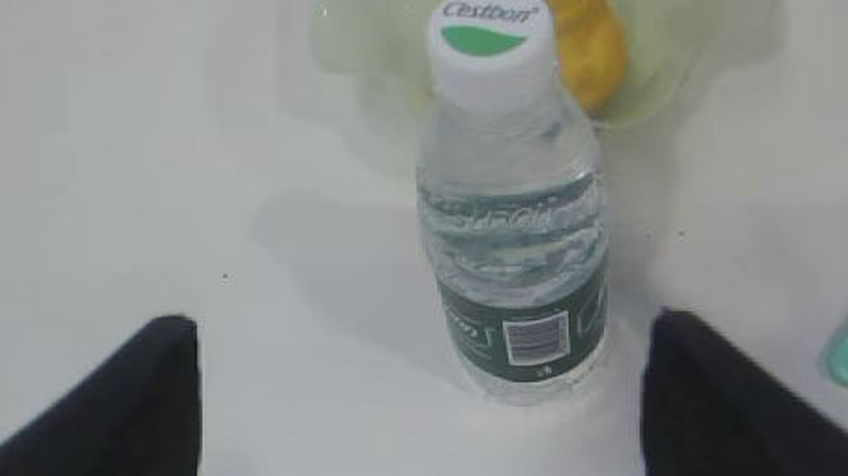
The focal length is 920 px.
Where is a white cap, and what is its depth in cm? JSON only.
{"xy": [490, 36], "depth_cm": 22.6}
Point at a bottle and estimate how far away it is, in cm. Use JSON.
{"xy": [511, 193], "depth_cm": 25.3}
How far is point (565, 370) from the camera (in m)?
0.33
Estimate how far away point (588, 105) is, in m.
0.40
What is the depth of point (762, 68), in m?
0.43
